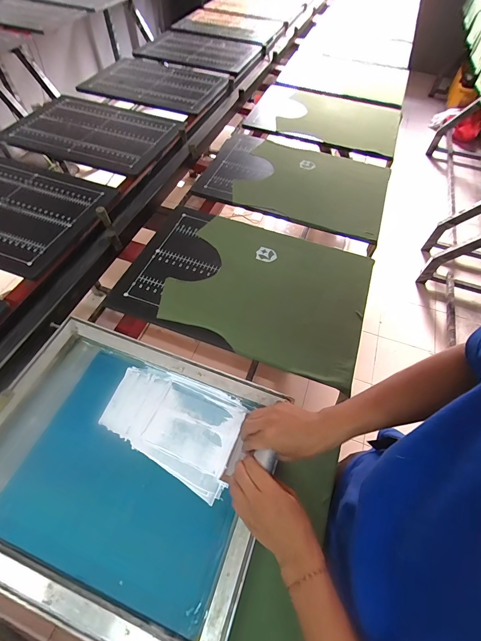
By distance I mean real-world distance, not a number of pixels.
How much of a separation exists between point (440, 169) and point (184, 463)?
2617mm

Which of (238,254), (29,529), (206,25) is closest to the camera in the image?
(29,529)

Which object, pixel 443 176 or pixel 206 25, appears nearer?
pixel 206 25

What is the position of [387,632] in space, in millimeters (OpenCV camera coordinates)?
(139, 296, 286)

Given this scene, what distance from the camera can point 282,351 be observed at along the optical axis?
2.177ft

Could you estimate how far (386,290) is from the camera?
5.702ft

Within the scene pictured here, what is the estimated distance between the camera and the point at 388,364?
154.4 centimetres

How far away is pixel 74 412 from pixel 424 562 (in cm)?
56.4

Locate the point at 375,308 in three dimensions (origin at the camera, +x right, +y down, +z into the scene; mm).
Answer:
(742, -65, 1649)

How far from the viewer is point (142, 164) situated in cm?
112.5

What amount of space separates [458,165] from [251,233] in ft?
7.59

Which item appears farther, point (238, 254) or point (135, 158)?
point (135, 158)

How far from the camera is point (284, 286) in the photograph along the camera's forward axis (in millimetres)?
772

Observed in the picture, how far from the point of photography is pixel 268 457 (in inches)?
17.84

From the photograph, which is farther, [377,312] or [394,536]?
[377,312]

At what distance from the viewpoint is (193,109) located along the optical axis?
1.21m

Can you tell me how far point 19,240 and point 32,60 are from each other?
5.761 ft

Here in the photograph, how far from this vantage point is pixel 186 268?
2.547 ft

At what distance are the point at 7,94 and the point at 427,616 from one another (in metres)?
2.59

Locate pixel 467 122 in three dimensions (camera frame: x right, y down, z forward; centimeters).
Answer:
(151.7, -132.4, 201.5)

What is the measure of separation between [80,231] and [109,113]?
68.0 cm

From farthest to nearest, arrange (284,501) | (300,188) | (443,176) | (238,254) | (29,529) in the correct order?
1. (443,176)
2. (300,188)
3. (238,254)
4. (29,529)
5. (284,501)

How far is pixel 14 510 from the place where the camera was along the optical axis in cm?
49.2
